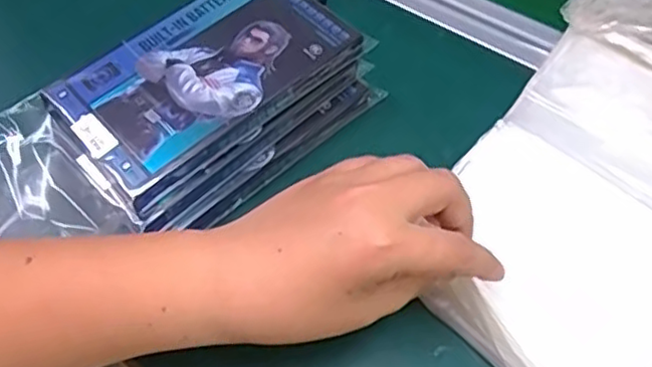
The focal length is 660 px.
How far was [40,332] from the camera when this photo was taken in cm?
27.5

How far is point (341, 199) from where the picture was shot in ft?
0.96

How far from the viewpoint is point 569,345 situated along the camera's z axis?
0.34 m

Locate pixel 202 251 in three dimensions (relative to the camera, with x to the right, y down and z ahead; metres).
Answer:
(-0.055, 0.030, 0.291)

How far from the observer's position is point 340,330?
0.31 m

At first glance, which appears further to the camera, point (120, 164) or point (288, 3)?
point (288, 3)

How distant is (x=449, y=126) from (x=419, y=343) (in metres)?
0.14

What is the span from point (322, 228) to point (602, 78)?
231mm

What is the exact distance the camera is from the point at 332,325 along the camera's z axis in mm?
299

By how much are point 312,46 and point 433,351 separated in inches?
6.90

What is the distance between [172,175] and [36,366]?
0.11 metres

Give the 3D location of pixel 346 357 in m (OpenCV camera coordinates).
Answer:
(0.009, 0.087, 0.343)

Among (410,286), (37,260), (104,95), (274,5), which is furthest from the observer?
(274,5)

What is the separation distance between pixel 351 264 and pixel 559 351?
12.7 centimetres

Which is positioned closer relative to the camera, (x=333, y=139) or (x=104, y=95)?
(x=104, y=95)

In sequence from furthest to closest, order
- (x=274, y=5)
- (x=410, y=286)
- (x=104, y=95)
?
(x=274, y=5), (x=104, y=95), (x=410, y=286)

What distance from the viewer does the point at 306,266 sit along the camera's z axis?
0.28 metres

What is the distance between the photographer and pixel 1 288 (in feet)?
0.89

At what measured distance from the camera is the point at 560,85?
0.41 meters

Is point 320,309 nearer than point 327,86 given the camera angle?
Yes

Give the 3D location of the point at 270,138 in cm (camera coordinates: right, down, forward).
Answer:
(-3.2, -2.6, 37.4)

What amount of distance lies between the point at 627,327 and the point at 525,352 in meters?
0.05

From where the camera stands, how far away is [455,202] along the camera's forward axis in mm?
319
